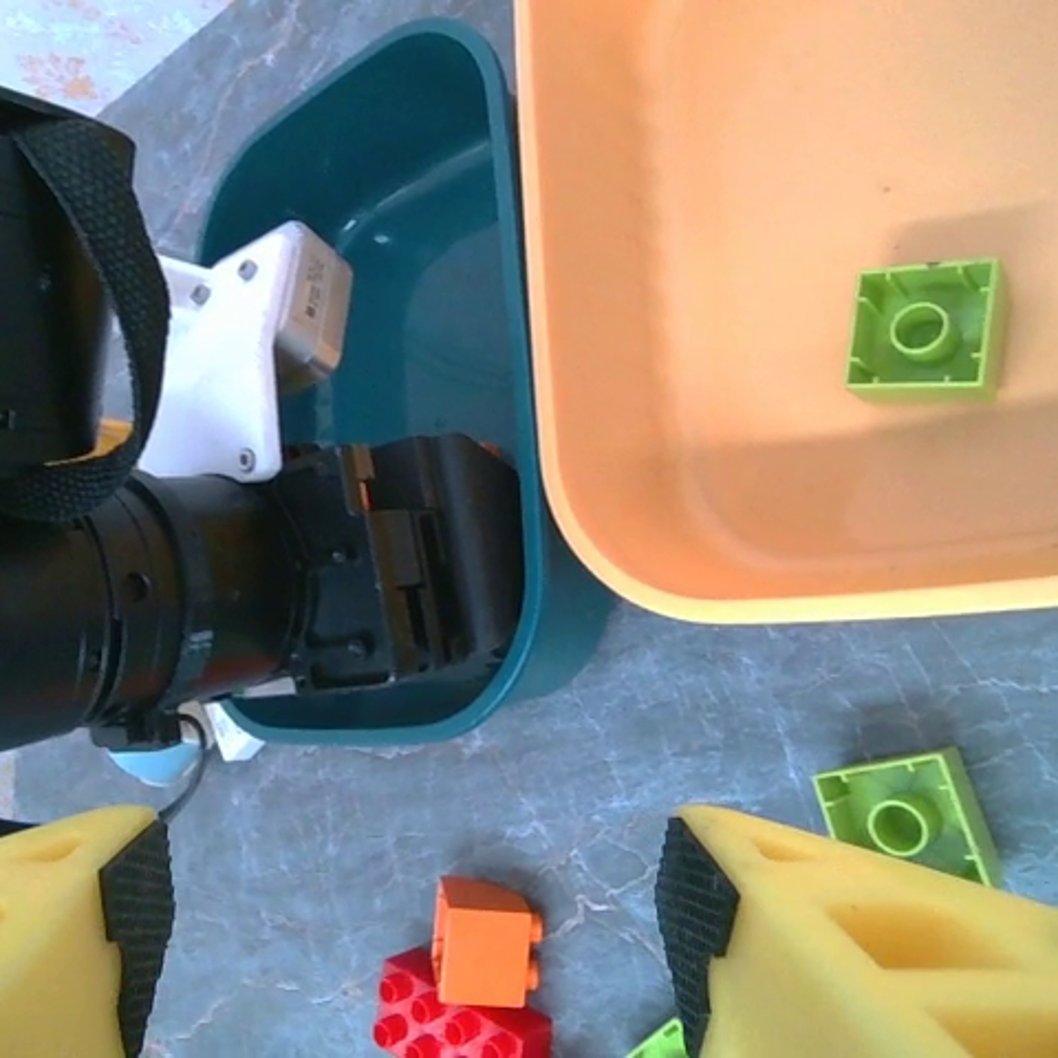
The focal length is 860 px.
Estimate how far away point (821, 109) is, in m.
0.258
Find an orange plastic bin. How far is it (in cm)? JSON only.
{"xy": [732, 159], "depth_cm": 27.5}
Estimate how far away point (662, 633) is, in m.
0.280
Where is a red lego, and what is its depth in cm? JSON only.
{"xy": [417, 1026], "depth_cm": 30.6}
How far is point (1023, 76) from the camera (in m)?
0.224
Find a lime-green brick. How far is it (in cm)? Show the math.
Location: (926, 320)
Edges: (926, 265), (926, 400)
Size in the image = 400 - 265 = 135 px
Physical size ≈ 3.4 cm
Depth = focal length * physical size / size in the image = 860 * 3.4 / 135 = 21.7 cm
